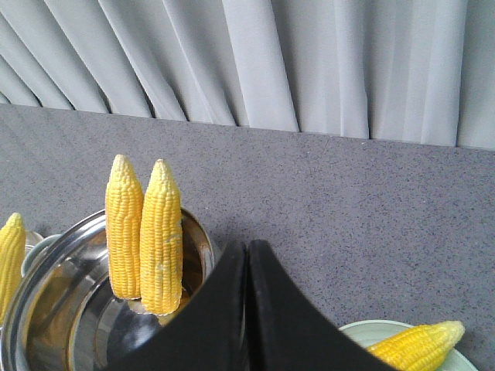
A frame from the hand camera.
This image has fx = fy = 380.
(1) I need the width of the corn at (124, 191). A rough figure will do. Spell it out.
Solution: four centimetres
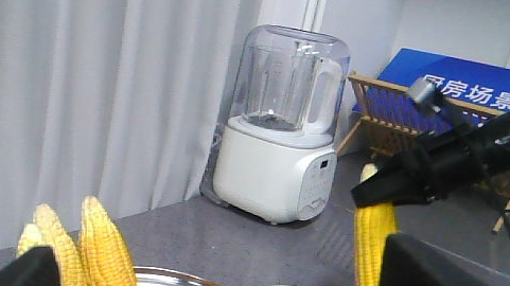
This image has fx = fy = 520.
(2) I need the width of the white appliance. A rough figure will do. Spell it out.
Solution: twenty-one centimetres
